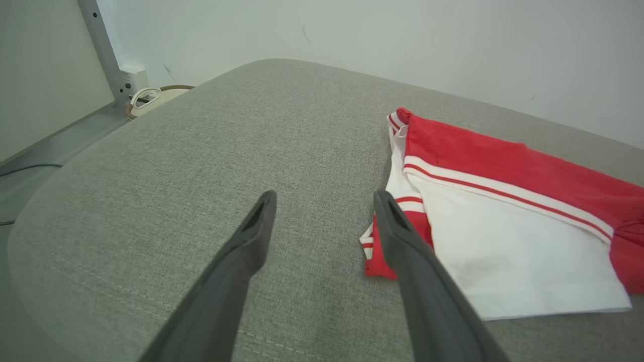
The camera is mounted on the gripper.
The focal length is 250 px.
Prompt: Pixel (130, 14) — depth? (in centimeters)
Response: It's about 61.6 centimeters away.

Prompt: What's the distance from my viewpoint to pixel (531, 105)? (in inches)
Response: Close to 21.7 inches.

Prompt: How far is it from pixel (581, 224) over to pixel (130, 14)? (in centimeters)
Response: About 97.6 centimeters, straight-line.

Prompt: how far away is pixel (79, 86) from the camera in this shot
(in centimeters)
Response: Estimated at 57.2 centimeters.

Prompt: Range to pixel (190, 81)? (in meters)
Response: 0.701 meters or so.

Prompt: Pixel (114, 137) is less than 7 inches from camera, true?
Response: No

